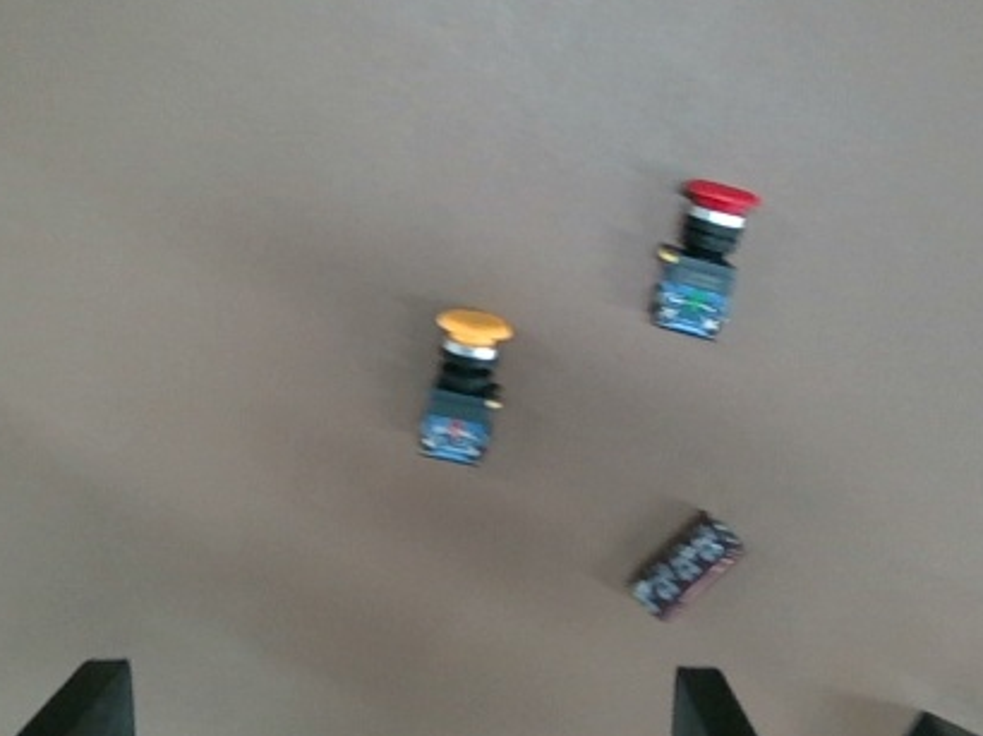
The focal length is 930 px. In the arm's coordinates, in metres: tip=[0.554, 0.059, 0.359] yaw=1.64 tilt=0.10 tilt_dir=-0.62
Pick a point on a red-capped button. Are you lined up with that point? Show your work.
Red-capped button: at (710, 195)
Spot straight below the gripper: (487, 344)
Gap right in the picture ≈ 0.114 m
Gap up in the picture ≈ 0.077 m
Picture right, in the arm's axes = (cos(yaw), sin(yaw)) = (cos(1.64), sin(1.64)) = (-0.069, 0.998)
Picture up, in the arm's axes = (-sin(yaw), cos(yaw)) = (-0.998, -0.069)
Move = gap right * picture right + gap up * picture up = 0.114 * (-0.069, 0.998) + 0.077 * (-0.998, -0.069) = (-0.085, 0.108) m
New position = tip + move = (0.554, 0.059) + (-0.085, 0.108) = (0.469, 0.167) m
Length of the move = sqrt((-0.085)^2 + 0.108^2) = 0.137 m
Lined up (within 0.02 m)? 0.137 >= 0.02, so no
